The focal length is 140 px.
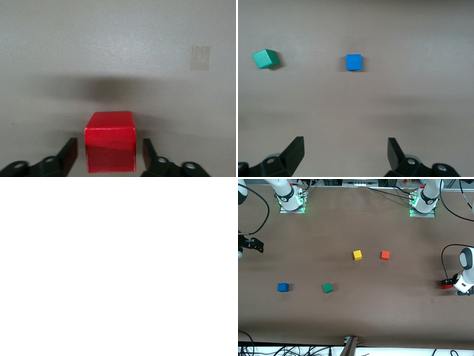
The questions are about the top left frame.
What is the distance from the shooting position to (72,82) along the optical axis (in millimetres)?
177

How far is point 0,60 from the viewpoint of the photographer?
0.17 m

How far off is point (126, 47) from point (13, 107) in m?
0.16

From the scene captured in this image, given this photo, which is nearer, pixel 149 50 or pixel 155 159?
pixel 155 159

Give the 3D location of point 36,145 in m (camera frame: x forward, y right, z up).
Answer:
(0.191, -0.112, -0.075)

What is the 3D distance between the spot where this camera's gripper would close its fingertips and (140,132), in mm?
44

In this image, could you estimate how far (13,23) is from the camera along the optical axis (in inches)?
6.57

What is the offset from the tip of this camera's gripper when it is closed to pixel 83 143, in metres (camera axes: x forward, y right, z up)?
(0.026, -0.038, -0.009)

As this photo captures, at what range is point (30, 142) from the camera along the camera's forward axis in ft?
0.62

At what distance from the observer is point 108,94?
17.9cm

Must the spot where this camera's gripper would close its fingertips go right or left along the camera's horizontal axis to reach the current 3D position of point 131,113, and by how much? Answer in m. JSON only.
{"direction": "right", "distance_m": 0.026}

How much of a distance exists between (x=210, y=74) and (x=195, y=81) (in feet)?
0.06

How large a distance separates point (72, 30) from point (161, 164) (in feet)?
0.54

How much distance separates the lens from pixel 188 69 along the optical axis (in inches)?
6.79

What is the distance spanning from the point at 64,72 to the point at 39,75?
0.03 meters

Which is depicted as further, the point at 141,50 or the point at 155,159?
the point at 141,50

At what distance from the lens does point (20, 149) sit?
7.55 inches

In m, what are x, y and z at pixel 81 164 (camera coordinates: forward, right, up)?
(0.195, -0.051, -0.102)

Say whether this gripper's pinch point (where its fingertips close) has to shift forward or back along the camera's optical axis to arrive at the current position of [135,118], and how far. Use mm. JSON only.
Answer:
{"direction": "forward", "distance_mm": 19}

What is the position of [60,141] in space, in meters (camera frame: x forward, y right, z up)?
(0.190, -0.078, -0.070)

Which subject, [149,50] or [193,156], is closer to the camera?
[149,50]

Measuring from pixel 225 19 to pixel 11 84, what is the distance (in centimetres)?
26.8

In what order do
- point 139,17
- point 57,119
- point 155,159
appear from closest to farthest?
point 155,159 < point 139,17 < point 57,119

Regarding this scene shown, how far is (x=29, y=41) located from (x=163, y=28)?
0.524 ft

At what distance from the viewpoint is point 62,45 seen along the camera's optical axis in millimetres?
170

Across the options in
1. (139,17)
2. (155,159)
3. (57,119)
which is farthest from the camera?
(57,119)

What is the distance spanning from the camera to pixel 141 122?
0.604 feet
